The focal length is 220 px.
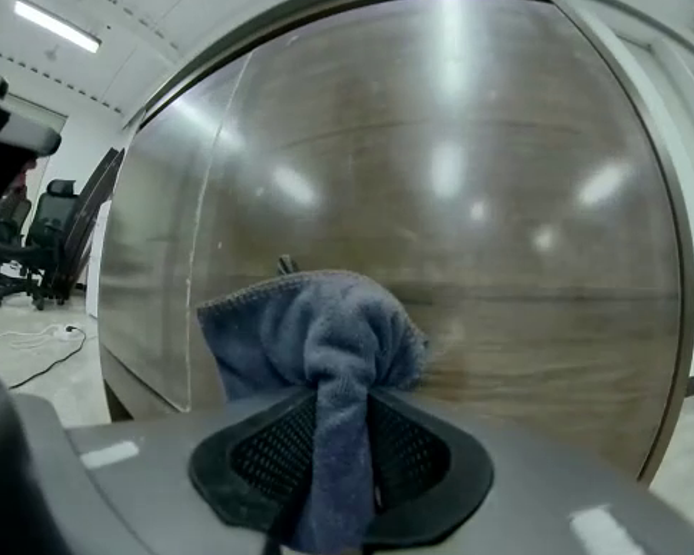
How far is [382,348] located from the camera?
0.098 meters

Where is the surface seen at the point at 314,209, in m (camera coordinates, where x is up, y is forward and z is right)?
(0.041, 0.124, -0.020)

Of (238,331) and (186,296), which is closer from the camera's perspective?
(238,331)

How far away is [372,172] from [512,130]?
3.32 inches

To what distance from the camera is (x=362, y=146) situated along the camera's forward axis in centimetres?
11.8

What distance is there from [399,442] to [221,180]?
218 millimetres

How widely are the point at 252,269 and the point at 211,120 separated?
0.206m

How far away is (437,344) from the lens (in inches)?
3.76

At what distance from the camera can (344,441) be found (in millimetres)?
81

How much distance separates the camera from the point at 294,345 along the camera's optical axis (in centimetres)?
10.6

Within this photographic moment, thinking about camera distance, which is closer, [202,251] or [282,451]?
[282,451]

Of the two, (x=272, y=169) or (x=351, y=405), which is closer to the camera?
(x=351, y=405)

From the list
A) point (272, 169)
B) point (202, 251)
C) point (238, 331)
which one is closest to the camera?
point (238, 331)

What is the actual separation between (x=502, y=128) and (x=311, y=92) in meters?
0.140

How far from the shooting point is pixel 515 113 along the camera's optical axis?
0.287 ft

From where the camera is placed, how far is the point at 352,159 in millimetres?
119

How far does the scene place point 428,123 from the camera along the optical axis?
105 mm

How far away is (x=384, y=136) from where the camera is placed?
114mm

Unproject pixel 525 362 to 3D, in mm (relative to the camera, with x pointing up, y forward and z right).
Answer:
(-40, 79, 84)

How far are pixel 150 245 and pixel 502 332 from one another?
13.32 inches

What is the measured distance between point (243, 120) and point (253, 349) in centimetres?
19.8

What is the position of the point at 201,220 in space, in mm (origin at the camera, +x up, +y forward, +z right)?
(51, 168, -130)

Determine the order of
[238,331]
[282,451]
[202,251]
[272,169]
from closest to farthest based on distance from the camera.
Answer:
[282,451], [238,331], [272,169], [202,251]
